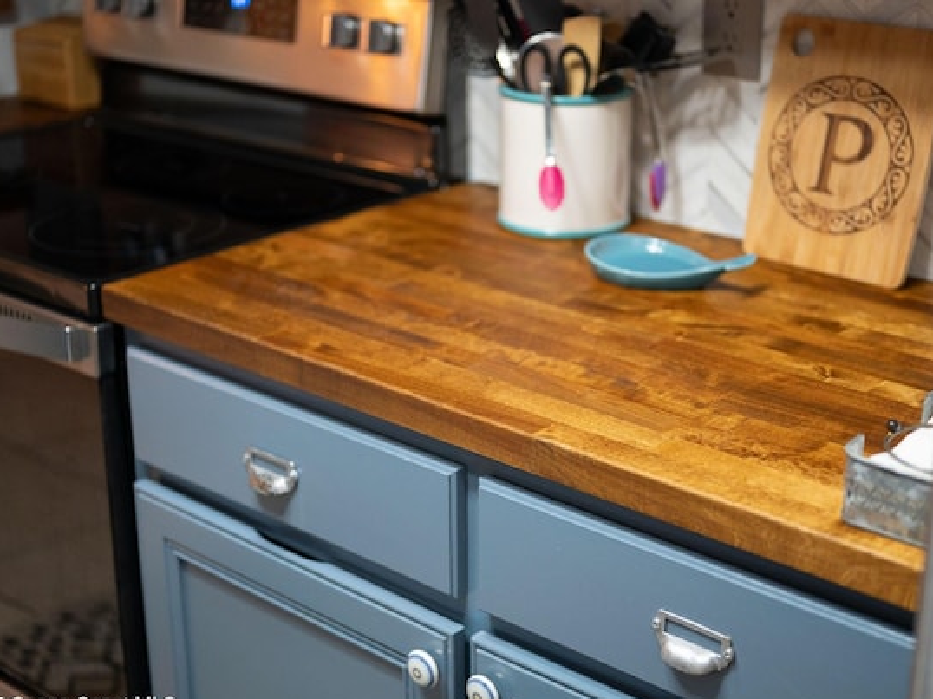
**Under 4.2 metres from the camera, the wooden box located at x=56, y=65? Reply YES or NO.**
YES

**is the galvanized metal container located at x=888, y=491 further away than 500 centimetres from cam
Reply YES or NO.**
NO

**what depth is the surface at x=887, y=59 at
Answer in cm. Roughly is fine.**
Approximately 244 centimetres.

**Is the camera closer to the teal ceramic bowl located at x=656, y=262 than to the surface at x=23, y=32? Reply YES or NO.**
YES

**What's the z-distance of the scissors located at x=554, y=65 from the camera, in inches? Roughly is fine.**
It's about 102 inches away.

